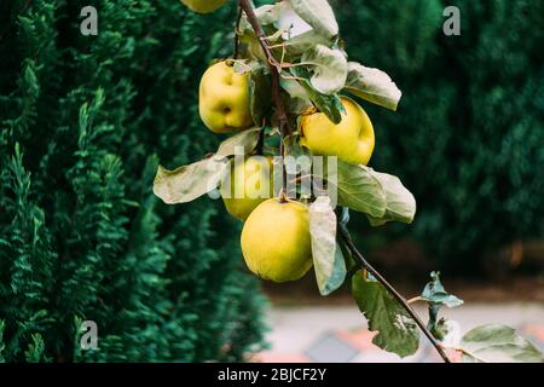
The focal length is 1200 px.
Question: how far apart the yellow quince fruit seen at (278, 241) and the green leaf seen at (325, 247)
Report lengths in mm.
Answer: Roughly 60 mm

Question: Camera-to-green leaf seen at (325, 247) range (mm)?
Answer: Roughly 1130 mm

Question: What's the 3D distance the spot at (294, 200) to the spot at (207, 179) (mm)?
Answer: Roughly 103 mm

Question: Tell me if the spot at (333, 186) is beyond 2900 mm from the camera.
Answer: Nope

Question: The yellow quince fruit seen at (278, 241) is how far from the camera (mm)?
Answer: Roughly 1171 mm

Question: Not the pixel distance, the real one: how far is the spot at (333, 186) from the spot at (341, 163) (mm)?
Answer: Roughly 26 mm

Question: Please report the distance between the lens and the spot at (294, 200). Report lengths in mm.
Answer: Roughly 1205 mm

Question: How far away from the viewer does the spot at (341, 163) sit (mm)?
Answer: Roughly 1196 mm

